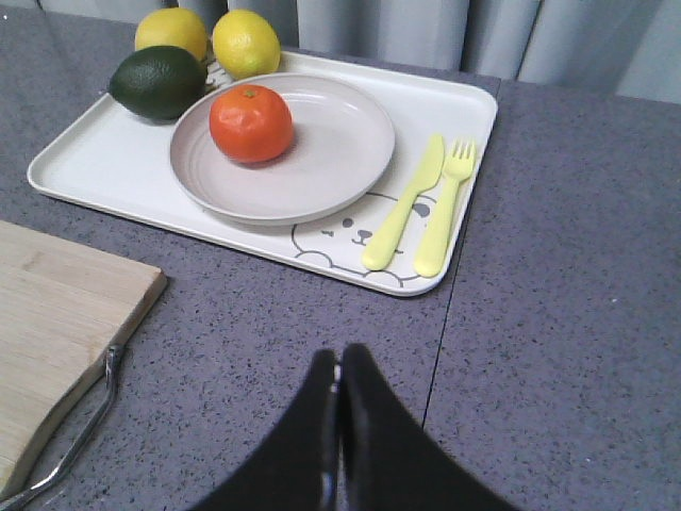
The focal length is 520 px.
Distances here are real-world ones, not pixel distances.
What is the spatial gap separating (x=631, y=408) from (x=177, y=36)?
1.658ft

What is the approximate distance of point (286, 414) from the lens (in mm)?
86

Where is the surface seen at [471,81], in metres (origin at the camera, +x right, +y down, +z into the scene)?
(0.144, -0.172, 0.562)

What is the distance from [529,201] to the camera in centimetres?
44.3

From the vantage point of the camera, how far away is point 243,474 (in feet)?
0.227

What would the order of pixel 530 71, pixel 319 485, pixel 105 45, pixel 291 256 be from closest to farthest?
pixel 319 485, pixel 291 256, pixel 530 71, pixel 105 45

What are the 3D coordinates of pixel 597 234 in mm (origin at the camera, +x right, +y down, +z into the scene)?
(206, -7, 418)

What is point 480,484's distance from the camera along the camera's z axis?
66 millimetres

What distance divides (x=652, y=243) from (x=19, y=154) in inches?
22.00

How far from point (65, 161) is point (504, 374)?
0.421 m

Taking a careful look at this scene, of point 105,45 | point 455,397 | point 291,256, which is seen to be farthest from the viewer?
point 105,45

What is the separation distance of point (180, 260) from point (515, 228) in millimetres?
269

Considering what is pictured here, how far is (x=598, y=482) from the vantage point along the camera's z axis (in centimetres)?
29.8

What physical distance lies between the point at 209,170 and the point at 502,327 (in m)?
0.283

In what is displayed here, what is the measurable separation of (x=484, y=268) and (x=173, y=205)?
10.26 inches

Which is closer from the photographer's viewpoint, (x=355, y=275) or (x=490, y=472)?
(x=490, y=472)

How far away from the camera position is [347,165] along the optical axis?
473mm

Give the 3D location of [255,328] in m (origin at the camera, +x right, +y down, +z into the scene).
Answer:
(-0.057, 0.060, 0.369)

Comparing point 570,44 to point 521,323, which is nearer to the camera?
point 521,323

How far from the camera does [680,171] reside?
46.3cm

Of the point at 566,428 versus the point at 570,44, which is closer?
the point at 566,428

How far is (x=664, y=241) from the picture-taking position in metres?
0.412

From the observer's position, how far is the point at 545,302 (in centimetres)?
37.8
